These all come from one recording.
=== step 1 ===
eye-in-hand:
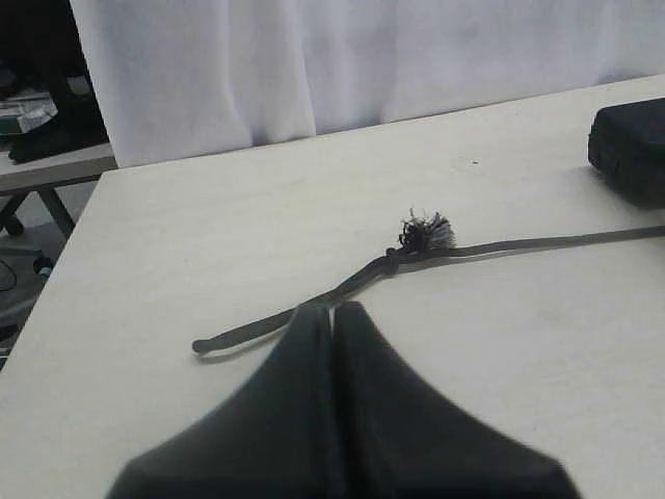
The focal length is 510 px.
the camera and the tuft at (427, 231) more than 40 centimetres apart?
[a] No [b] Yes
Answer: [b]
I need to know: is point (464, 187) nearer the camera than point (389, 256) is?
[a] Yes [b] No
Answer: [b]
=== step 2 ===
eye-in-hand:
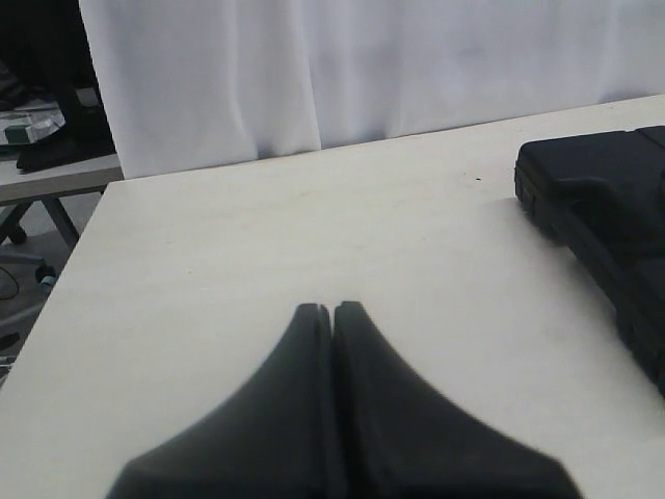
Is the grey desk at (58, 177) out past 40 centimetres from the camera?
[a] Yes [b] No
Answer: [a]
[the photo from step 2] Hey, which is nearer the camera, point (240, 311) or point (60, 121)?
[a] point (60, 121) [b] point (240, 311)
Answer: [b]
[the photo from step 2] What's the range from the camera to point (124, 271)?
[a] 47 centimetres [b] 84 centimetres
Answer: [a]
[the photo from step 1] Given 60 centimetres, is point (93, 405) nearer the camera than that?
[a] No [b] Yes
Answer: [b]
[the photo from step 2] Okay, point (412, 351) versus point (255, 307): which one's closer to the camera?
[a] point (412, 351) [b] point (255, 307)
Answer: [a]
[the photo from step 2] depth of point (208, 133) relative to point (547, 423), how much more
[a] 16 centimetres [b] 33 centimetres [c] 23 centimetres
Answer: [b]
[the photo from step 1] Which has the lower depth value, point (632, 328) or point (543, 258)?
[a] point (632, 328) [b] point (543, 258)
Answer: [a]
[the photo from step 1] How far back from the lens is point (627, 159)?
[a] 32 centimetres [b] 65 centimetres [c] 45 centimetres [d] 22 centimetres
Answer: [c]
